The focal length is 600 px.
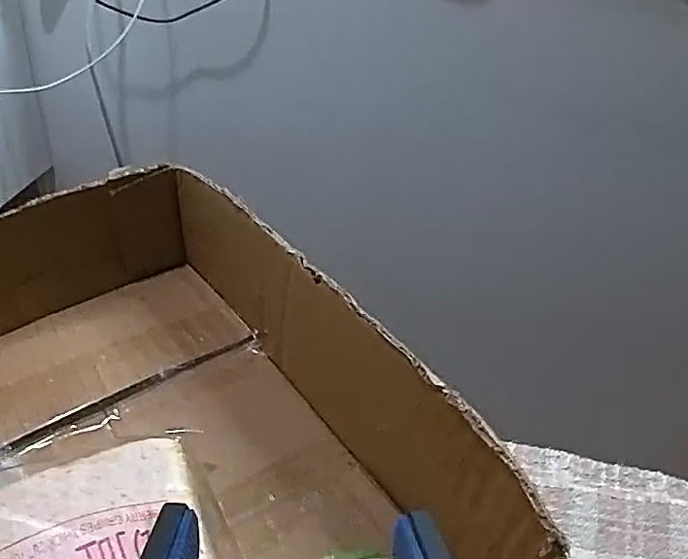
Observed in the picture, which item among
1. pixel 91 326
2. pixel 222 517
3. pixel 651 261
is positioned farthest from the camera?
pixel 651 261

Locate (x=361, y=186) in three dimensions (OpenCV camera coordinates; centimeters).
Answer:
(1.9, -9.8, 62.4)

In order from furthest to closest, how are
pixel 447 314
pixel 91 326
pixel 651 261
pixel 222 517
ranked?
pixel 447 314 → pixel 651 261 → pixel 91 326 → pixel 222 517

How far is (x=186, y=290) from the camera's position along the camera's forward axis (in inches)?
11.81

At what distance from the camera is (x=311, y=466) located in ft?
0.72

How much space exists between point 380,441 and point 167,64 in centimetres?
53.0

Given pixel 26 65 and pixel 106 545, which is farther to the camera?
pixel 26 65

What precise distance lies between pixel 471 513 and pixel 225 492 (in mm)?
92

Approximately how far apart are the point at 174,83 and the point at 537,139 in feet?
1.24

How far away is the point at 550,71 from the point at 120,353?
0.44 m

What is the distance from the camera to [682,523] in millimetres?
205

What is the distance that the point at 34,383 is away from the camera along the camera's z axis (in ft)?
0.80

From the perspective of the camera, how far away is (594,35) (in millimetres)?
470

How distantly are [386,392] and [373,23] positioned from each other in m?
0.43

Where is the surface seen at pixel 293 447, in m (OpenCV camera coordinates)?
(-0.019, 0.065, 0.227)

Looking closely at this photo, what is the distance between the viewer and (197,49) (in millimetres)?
582

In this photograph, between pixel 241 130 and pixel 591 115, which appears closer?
pixel 591 115

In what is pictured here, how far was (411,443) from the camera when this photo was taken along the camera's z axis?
0.19 m

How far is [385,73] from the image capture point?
0.55 m

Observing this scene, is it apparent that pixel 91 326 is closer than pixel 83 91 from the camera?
Yes

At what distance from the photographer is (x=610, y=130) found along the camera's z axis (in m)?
0.51

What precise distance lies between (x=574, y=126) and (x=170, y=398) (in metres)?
0.45

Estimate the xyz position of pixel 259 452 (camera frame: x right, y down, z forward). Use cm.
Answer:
(-3.2, 6.7, 22.4)
